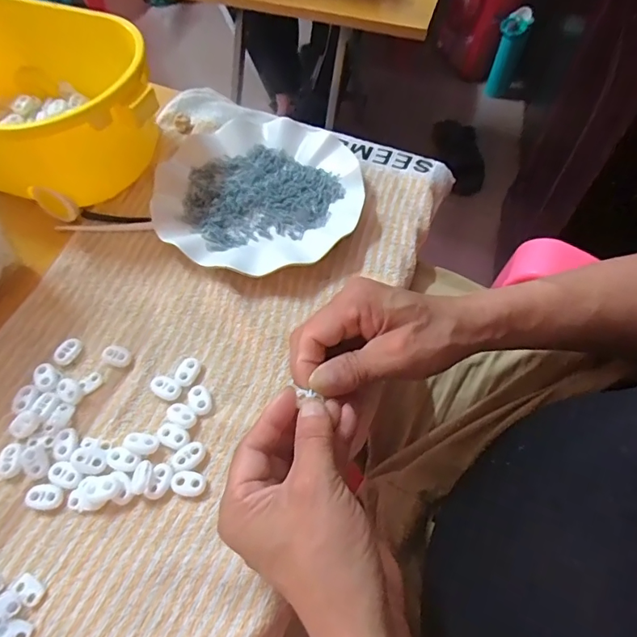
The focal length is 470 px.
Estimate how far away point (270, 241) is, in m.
0.416
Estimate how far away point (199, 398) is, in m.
0.334
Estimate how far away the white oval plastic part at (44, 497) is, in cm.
30.1
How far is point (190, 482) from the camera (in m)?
0.305
